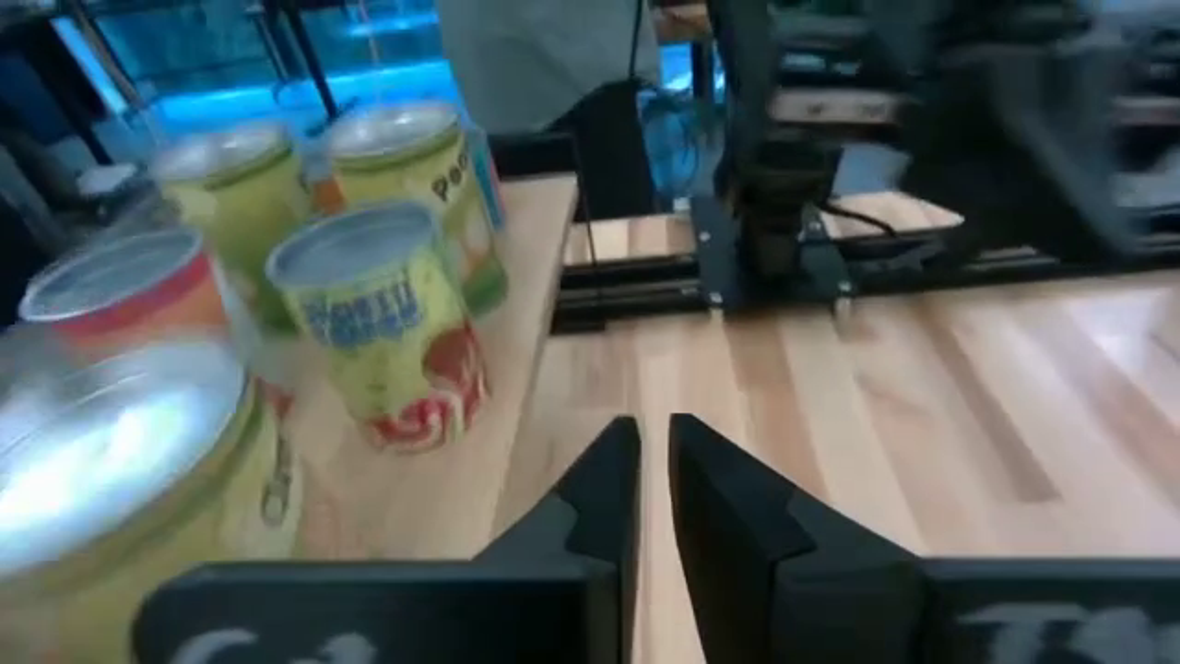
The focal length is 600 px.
Is the can at (419, 395)'s pixel column index in the image higher than the silver lid at (113, 425)'s?
Answer:
yes
A tool is carried from the can at (419, 395) straight over to the silver lid at (113, 425). Does it head left or right in the picture?
Answer:
left
If the camera were focused on the silver lid at (113, 425), would switching to the can at (419, 395) mean focusing farther away?
Answer:
yes
To touch the silver lid at (113, 425), would the camera have to travel farther than the can at (419, 395) is from it?
Answer:
no
